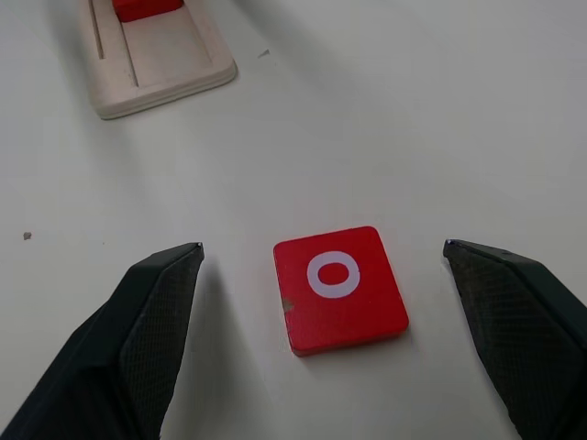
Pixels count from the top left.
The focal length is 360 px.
Prompt: Measure how much further back pixel (x=283, y=24) is relative to pixel (x=369, y=418). I need it in cm. Say it as you would aloud.
Response: nine centimetres

Prompt: If you measured from the camera, would pixel (x=60, y=53) or pixel (x=364, y=246) be closer?
Response: pixel (x=364, y=246)

Prompt: Which is the more distant of pixel (x=280, y=83) and pixel (x=296, y=388)?
Response: pixel (x=280, y=83)

Prompt: I'd like the distance from the camera to pixel (x=474, y=357). I need it in cm. Say it as you would aloud.
Response: ten centimetres

